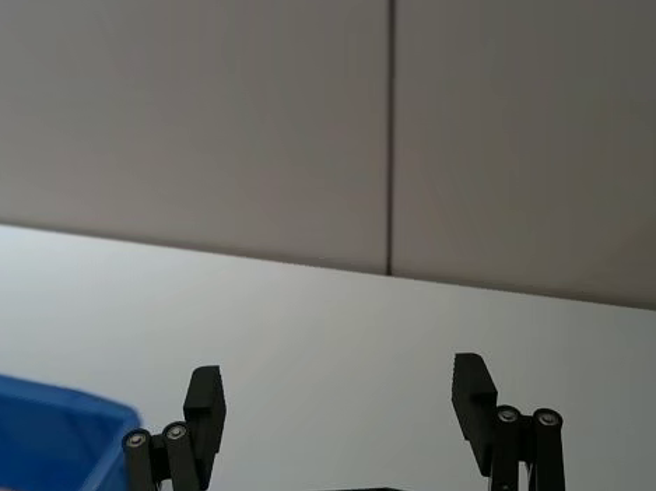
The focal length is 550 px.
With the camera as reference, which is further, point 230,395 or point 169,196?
point 169,196

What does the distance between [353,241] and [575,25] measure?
267 millimetres

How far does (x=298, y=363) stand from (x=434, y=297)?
0.475ft

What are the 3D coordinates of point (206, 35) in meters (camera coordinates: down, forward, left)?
(-0.178, 0.462, 0.103)

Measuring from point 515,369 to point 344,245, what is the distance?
0.198 m

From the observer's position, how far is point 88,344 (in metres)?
0.494

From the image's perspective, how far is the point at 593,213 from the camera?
0.458 m

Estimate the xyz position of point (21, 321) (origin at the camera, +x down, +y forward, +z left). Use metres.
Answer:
(0.072, 0.521, 0.293)

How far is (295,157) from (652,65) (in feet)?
0.946

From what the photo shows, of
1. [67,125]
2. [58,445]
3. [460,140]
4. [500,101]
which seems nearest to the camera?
[58,445]

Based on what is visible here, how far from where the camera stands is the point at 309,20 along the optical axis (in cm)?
42.9

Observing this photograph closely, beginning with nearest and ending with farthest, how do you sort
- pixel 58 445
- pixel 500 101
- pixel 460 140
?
pixel 58 445 → pixel 500 101 → pixel 460 140

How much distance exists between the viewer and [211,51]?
0.468 meters

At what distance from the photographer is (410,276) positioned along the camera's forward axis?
0.550 meters

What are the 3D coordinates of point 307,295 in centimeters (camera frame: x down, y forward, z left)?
(4.8, 52.9, 2.0)

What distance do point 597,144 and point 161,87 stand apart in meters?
0.377

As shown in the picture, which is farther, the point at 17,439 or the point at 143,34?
the point at 143,34

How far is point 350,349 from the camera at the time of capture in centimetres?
47.4

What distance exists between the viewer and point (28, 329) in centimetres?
51.2

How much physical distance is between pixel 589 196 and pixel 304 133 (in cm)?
24.6

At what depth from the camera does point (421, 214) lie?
1.660 ft

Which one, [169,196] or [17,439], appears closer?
[17,439]

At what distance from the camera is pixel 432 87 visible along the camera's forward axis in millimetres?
434
